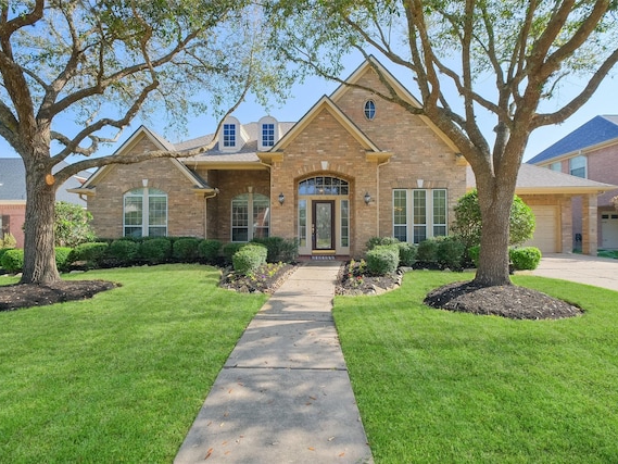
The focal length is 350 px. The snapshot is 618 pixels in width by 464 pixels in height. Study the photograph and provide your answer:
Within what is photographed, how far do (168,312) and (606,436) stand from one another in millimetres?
6024

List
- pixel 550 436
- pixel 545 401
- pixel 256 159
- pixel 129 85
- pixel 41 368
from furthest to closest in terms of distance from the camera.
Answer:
1. pixel 256 159
2. pixel 129 85
3. pixel 41 368
4. pixel 545 401
5. pixel 550 436

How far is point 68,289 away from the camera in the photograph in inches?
302

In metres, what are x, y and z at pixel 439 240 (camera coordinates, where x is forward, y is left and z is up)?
(12.36, -4.64, -0.31)

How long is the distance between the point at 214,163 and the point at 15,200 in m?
18.3

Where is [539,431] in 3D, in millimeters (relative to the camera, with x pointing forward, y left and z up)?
(2739, -1816, -1575)

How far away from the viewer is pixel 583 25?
6073 mm

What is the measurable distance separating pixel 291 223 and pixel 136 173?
7038 mm

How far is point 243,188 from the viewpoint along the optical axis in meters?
16.2

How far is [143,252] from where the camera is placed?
501 inches

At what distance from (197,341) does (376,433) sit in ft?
9.55

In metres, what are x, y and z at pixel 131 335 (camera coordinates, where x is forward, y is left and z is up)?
(5.05, 2.56, -1.50)

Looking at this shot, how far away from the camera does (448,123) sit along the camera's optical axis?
7424mm

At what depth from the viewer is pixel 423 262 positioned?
12.3 metres

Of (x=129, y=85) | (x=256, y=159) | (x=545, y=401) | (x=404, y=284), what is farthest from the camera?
(x=256, y=159)

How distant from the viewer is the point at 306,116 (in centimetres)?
1302

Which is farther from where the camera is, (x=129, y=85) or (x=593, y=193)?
(x=593, y=193)

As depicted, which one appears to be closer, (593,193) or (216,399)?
(216,399)

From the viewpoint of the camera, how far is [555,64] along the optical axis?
244 inches

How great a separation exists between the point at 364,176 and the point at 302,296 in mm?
6788

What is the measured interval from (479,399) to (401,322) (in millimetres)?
2450

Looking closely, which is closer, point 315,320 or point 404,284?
point 315,320

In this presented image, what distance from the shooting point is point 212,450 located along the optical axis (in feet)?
8.49
